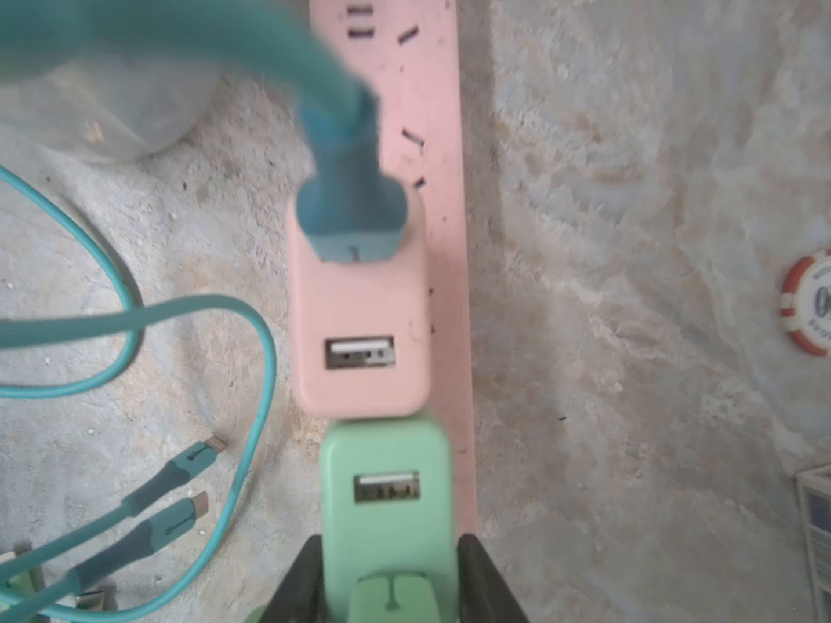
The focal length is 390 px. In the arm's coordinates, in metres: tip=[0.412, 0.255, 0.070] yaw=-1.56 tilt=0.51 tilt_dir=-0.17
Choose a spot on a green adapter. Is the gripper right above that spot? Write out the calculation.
Green adapter: pixel (388, 491)
Spot straight below the gripper: (392, 552)
Gap right in the image ≈ -0.003 m
Gap up in the image ≈ 0.021 m
Image right, in the arm's axes = (cos(yaw), sin(yaw)) = (cos(-1.56), sin(-1.56)) = (0.011, -1.000)
Image up, in the arm's axes = (-sin(yaw), cos(yaw)) = (1.000, 0.011)
Move = gap right × image right + gap up × image up = -0.003 × (0.011, -1.000) + 0.021 × (1.000, 0.011) = (0.021, 0.003) m
Goal = tip + move = (0.412, 0.255) + (0.021, 0.003) = (0.433, 0.258) m
Distance to move = √(0.021² + 0.003²) = 0.021 m
Lined up (within 0.02 m)? 0.021 ≥ 0.02, so no
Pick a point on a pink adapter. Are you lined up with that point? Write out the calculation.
Pink adapter: pixel (359, 322)
Spot straight below the gripper: (392, 552)
Gap right in the image ≈ -0.009 m
Gap up in the image ≈ 0.051 m
Image right, in the arm's axes = (cos(yaw), sin(yaw)) = (cos(-1.56), sin(-1.56)) = (0.011, -1.000)
Image up, in the arm's axes = (-sin(yaw), cos(yaw)) = (1.000, 0.011)
Move = gap right × image right + gap up × image up = -0.009 × (0.011, -1.000) + 0.051 × (1.000, 0.011) = (0.051, 0.010) m
Goal = tip + move = (0.412, 0.255) + (0.051, 0.010) = (0.463, 0.265) m
Distance to move = √(0.051² + 0.010²) = 0.052 m
Lined up (within 0.02 m)? 0.052 ≥ 0.02, so no
